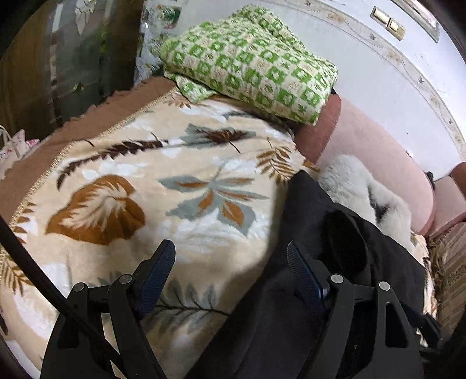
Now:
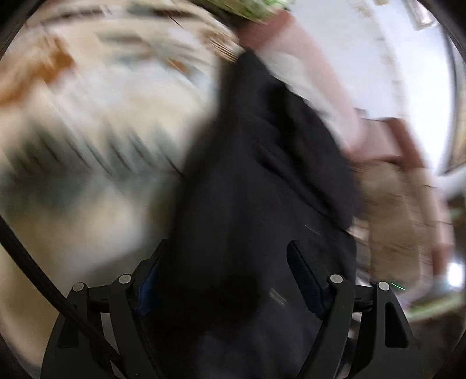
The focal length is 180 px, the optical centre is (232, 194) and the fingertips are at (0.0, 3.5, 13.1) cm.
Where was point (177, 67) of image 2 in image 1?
[232, 212]
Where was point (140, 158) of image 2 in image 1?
[190, 299]
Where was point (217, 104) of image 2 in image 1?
[268, 246]
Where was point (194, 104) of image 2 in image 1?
[243, 257]
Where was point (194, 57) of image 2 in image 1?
[250, 194]
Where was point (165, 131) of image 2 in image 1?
[213, 282]
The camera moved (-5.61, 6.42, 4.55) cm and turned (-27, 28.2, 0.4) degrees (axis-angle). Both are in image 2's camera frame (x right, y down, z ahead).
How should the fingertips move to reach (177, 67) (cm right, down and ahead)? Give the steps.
Match in image 1: (232, 212)
Lens distortion: too large to triangulate
Estimated depth ≈ 17.4 cm
Right of the camera ≈ -6.7 cm
Down from the camera ≈ -15.8 cm
From the fingertips = (right, down, depth) - fingertips = (-6.7, -15.8, 17.4) - (0.0, 3.5, 13.1) = (-6.7, -19.3, 4.3) cm
Between the fingers? no
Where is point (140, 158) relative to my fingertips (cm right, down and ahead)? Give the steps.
Match in image 1: (190, 299)
Lens distortion: too large to triangulate
Estimated depth ≈ 11.2 cm
Right of the camera ≈ -6.4 cm
Down from the camera ≈ -2.5 cm
From the fingertips = (right, down, depth) - fingertips = (-6.4, -2.5, 11.2) - (0.0, 3.5, 13.1) = (-6.4, -6.0, -1.9) cm
Between the fingers? no
